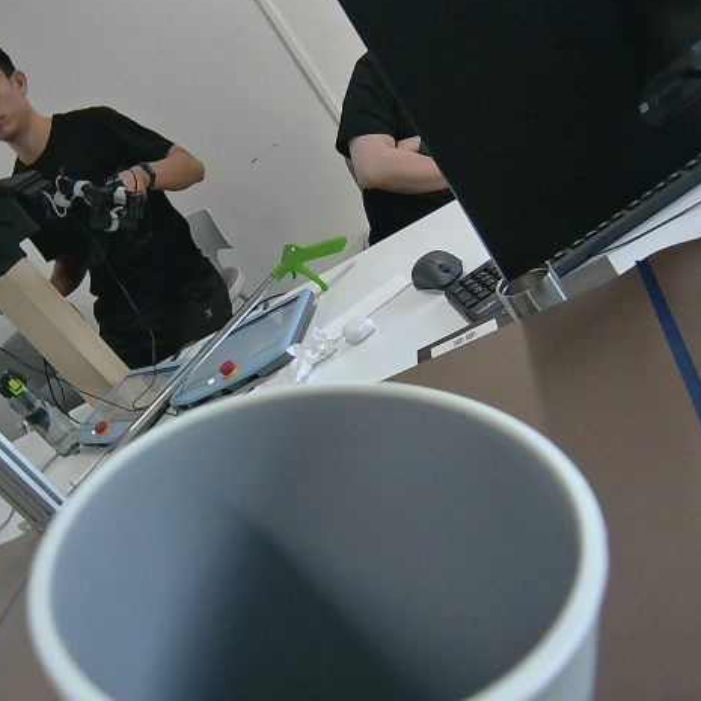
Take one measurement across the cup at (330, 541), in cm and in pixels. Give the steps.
Physical size ≈ 8.5 cm
Opposite edges: (42, 541), (605, 541)
Size in pixels = 605 - 42 = 563 px
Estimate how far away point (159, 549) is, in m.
0.132
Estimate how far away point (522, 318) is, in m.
0.694
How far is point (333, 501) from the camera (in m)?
0.149
